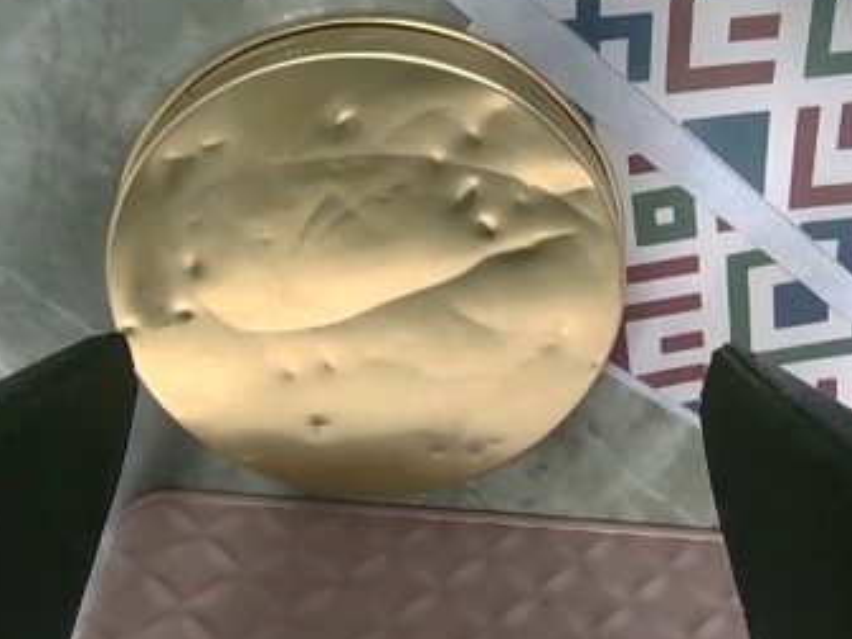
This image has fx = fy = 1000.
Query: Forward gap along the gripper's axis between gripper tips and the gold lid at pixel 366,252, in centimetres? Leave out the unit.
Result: 1.7
